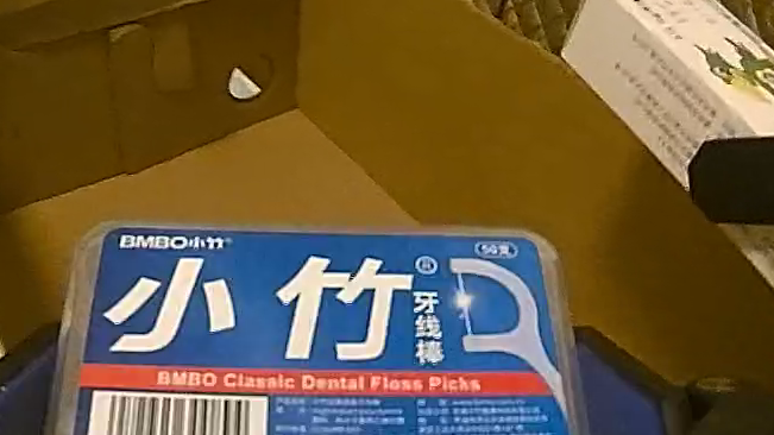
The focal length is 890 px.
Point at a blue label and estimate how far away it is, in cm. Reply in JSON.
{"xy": [252, 365], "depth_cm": 12.8}
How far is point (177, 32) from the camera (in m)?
0.43
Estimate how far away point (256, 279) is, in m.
0.14
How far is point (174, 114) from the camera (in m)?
0.46
